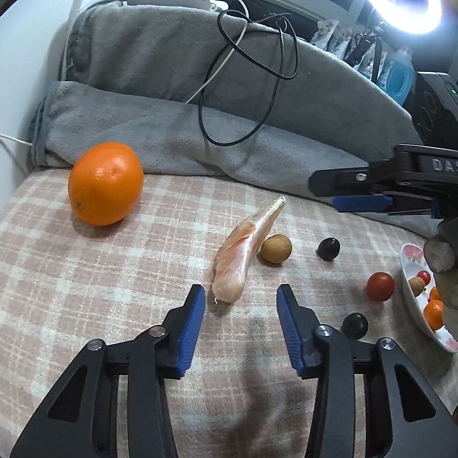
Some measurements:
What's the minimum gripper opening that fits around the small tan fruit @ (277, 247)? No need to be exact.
3cm
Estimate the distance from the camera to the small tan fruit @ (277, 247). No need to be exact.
18cm
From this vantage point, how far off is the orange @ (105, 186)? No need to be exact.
12cm
